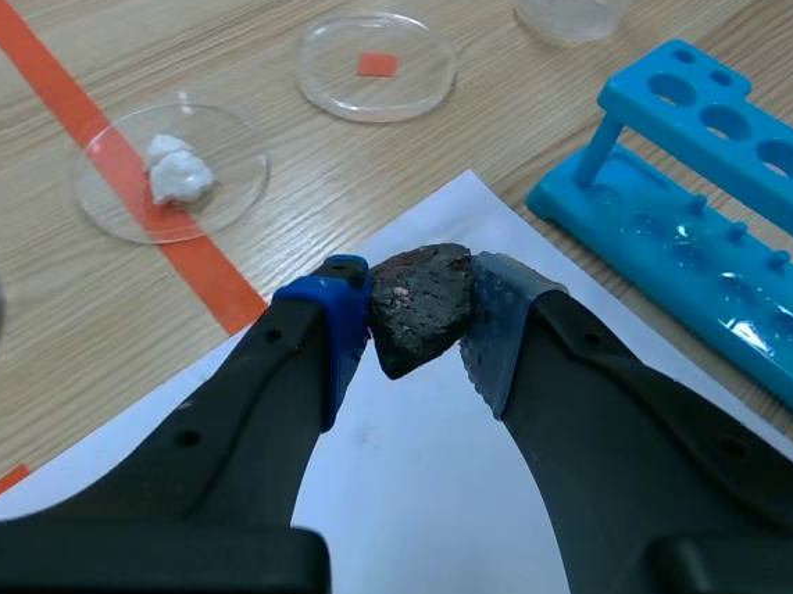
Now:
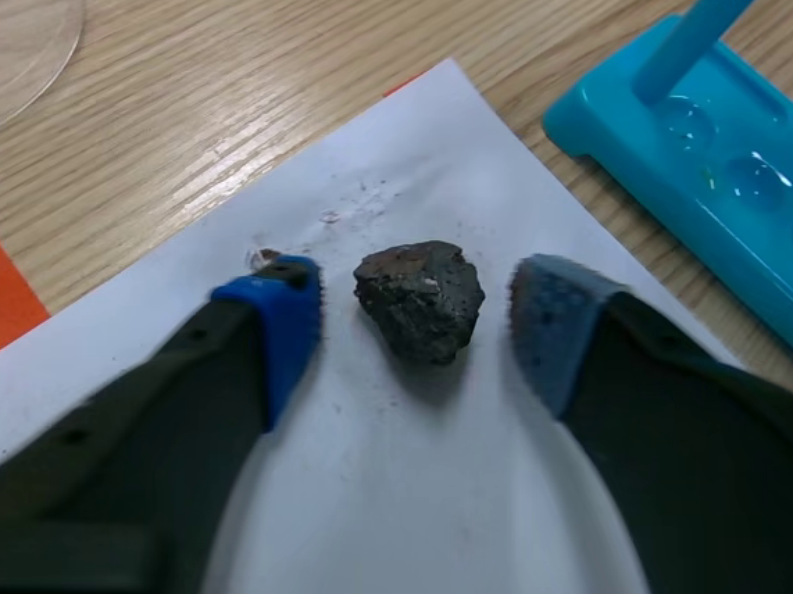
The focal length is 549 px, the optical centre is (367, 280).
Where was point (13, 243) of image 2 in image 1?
[248, 275]
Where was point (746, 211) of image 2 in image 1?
[643, 242]
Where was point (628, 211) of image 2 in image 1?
[578, 247]
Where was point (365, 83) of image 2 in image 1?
[422, 186]
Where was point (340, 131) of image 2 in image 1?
[410, 212]
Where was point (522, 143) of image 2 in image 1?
[514, 212]
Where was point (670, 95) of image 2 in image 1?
[594, 182]
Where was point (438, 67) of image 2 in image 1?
[462, 174]
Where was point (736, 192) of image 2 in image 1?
[638, 232]
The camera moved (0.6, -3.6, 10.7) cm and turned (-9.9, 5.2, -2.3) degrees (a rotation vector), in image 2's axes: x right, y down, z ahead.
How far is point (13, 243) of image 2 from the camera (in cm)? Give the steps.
Same point in image 1: (248, 275)
Lens distortion: small
With the camera's turn undone = (248, 275) rotated by (9.9, -5.2, 2.3) degrees = (194, 172)
Disparity in x = 194 - 13 = 181 px
Pixels from centre = 194 - 367 = -173 px
Depth = (focal length * move right - pixels from centre * move ahead) / disparity = (549 * 0.6 - (-173) * 10.7) / 181 = (329.4 - (-1851.1)) / 181 = 2180.5 / 181 = 12.0 cm
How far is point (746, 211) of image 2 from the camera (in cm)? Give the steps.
Same point in image 1: (643, 242)
Lens distortion: small
With the camera's turn undone = (643, 242) rotated by (9.9, -5.2, 2.3) degrees = (592, 158)
Disparity in x = 592 - 746 = -154 px
Pixels from centre = 592 - 367 = 225 px
Depth = (focal length * move right - pixels from centre * move ahead) / disparity = (549 * 0.6 - 225 * 10.7) / (-154) = (329.4 - 2407.5) / (-154) = -2078.1 / (-154) = 13.5 cm
